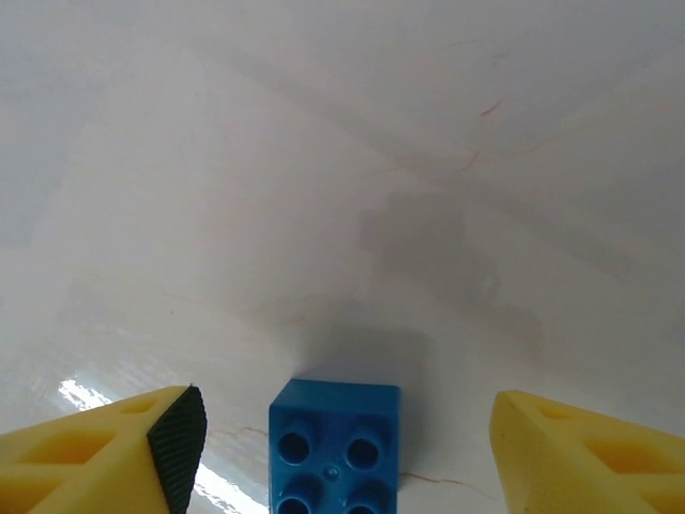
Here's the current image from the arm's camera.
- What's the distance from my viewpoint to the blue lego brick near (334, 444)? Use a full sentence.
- The depth of the blue lego brick near (334, 444) is 98 millimeters.
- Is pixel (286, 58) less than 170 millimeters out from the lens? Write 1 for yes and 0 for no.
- 1
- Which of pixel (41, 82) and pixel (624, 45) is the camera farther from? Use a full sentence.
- Of pixel (41, 82) and pixel (624, 45), the one sitting further away is pixel (41, 82).
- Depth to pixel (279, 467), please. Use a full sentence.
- Pixel (279, 467) is at a depth of 102 millimeters.
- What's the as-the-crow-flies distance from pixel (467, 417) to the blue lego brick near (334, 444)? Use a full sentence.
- Between pixel (467, 417) and the blue lego brick near (334, 444), the distance is 37 millimeters.
